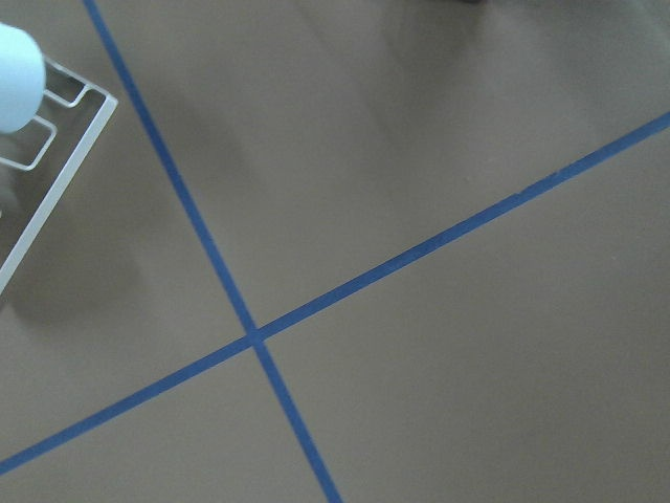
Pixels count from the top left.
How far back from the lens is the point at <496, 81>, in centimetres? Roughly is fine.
I'd estimate 38 centimetres.
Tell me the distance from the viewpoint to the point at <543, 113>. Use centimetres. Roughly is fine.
Roughly 38 centimetres.
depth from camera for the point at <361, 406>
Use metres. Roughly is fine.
Close to 0.37 metres.
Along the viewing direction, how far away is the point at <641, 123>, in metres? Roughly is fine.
0.37 metres.
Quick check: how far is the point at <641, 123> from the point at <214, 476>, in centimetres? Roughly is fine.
About 43 centimetres apart.
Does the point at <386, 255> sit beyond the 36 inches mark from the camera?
No
